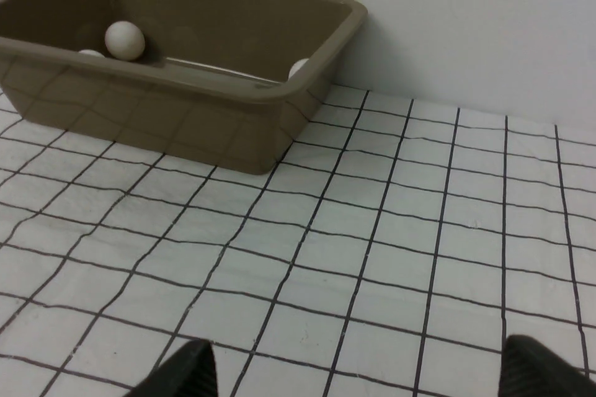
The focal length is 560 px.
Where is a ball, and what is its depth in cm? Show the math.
Pixel: (123, 39)
Endpoints: (105, 40), (144, 40)
Size in the image = 144 − 105 = 39 px
Real size ≈ 4.0 cm
Depth = focal length × real size / size in the image = 560 × 4.0 / 39 = 57.4 cm
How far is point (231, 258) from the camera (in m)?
0.38
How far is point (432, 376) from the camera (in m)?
0.32
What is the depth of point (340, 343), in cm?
33.3
